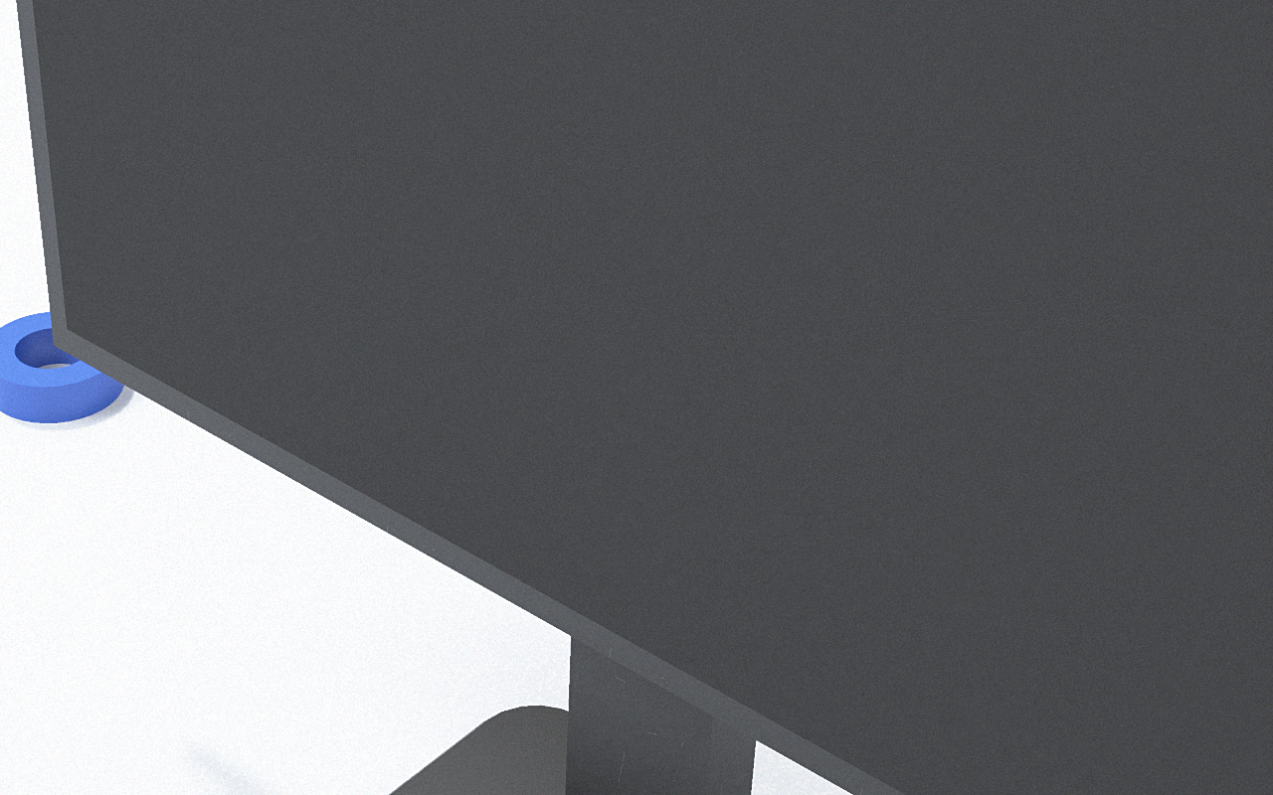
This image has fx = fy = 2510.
From where this photo was taken, how far away is the point at x=562, y=700?
a) 13in
b) 63in
c) 22in
d) 37in
Answer:
d) 37in
From where this photo was taken, how far away is the point at x=930, y=36?
a) 6in
b) 11in
c) 45in
d) 23in
Answer:
d) 23in
From where this photo was taken, how far away is the point at x=1121, y=582?
a) 35in
b) 50in
c) 24in
Answer:
c) 24in
